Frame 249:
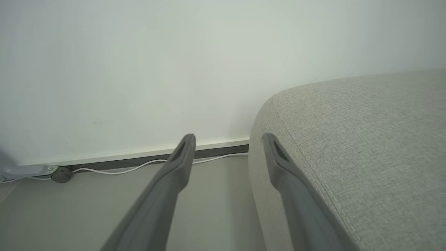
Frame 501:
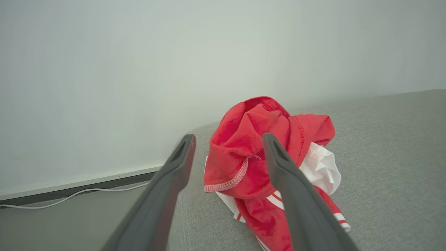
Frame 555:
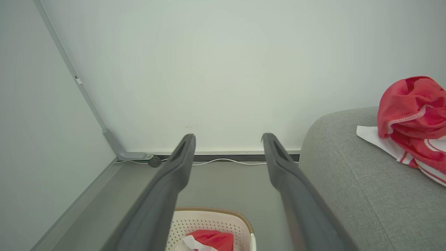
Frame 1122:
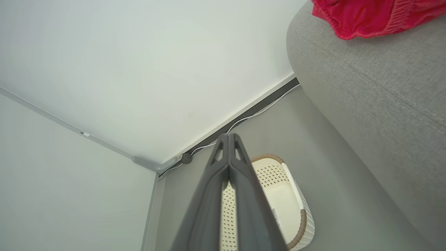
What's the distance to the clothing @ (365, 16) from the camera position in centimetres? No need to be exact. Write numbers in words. Twenty centimetres
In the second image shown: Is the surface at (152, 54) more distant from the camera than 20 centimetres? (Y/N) Y
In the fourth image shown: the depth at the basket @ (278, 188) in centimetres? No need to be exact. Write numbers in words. Forty-nine centimetres
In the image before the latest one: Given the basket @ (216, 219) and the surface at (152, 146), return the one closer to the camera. The basket @ (216, 219)
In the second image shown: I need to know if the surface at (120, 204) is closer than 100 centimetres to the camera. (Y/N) Y
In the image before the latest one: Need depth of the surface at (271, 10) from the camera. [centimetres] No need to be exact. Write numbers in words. Forty-seven centimetres
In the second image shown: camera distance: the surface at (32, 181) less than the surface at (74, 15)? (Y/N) N
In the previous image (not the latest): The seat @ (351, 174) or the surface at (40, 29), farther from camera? The surface at (40, 29)
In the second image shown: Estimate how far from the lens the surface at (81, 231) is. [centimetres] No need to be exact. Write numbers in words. Forty-two centimetres
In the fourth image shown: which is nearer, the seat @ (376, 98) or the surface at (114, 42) The seat @ (376, 98)
